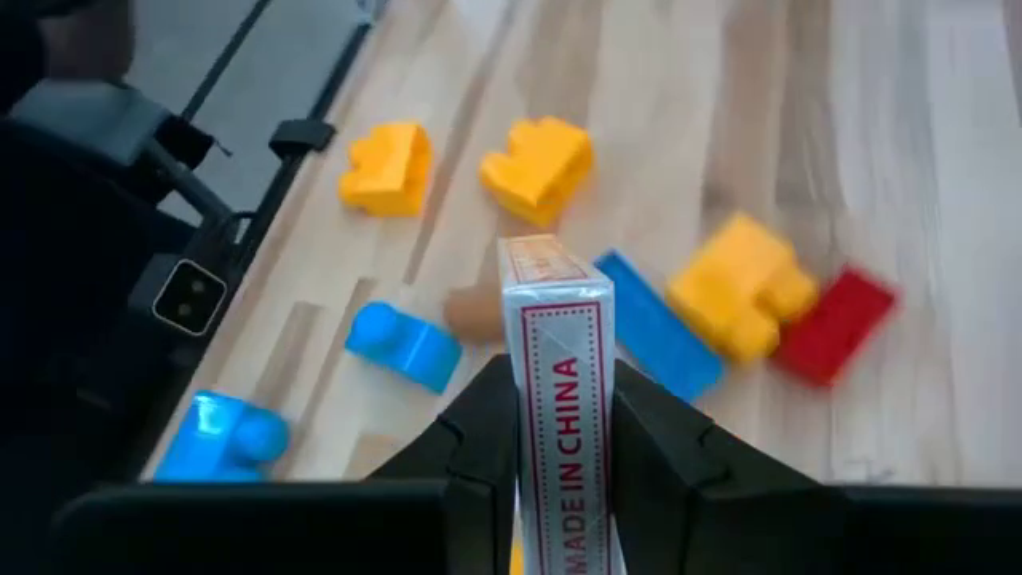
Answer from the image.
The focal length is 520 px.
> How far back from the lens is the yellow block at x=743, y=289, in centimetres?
27.1 cm
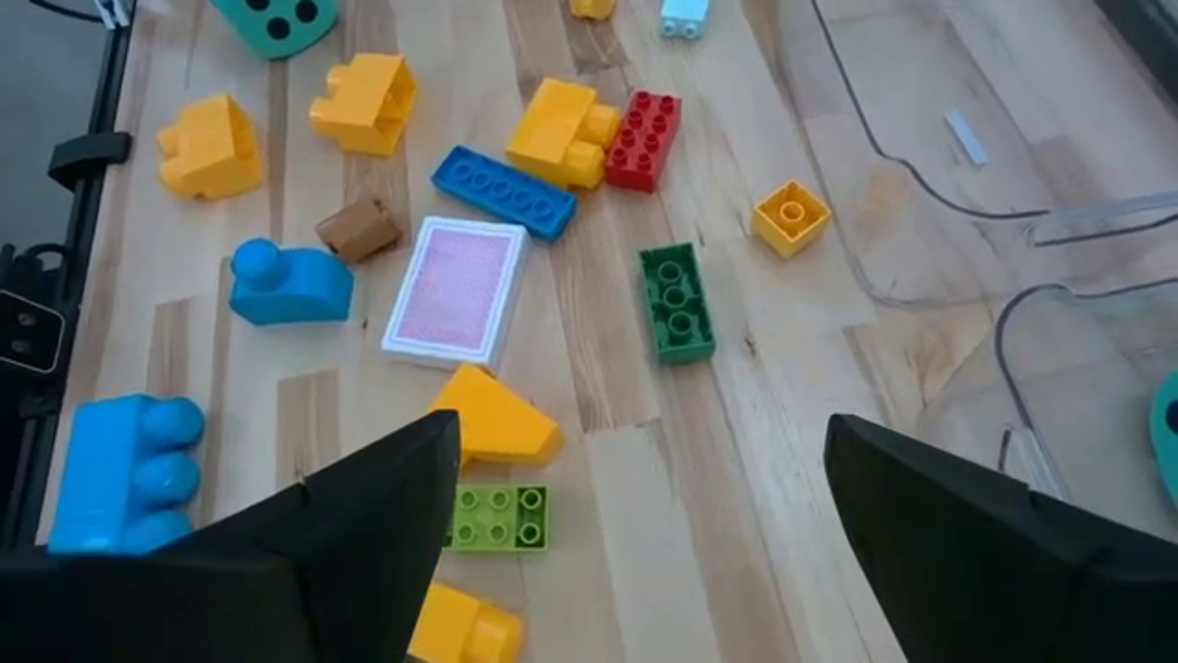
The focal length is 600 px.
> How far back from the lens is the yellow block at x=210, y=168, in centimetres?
40.2 cm
